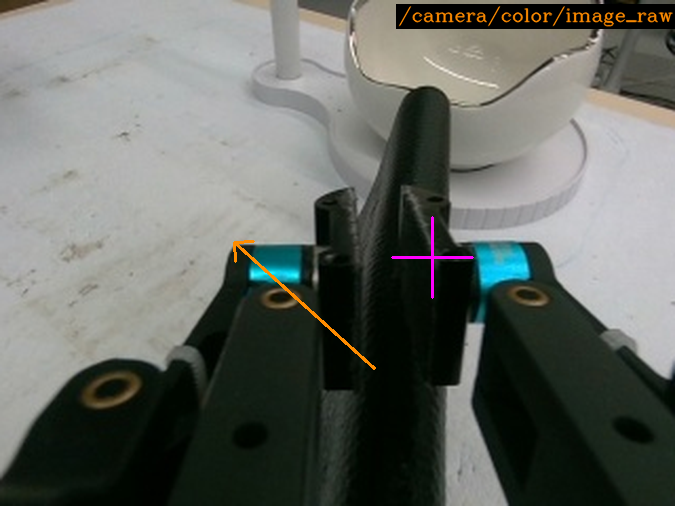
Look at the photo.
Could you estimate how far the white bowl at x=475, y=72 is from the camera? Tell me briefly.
Maybe 0.295 metres.
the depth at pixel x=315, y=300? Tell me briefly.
About 0.075 metres.
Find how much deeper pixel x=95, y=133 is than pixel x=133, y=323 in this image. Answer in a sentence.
Pixel x=95, y=133 is 0.116 metres farther back.
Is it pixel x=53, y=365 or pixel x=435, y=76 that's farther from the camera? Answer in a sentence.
Pixel x=435, y=76, it's more distant.
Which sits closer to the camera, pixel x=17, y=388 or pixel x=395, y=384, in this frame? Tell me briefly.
Going with pixel x=395, y=384.
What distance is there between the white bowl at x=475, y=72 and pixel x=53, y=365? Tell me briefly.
Close to 0.286 metres.
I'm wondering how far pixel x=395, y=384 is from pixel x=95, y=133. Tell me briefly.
Best guess: 0.321 metres.
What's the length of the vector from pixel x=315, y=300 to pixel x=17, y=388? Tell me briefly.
Looks like 0.181 metres.
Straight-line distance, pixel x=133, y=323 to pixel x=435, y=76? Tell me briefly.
0.234 metres
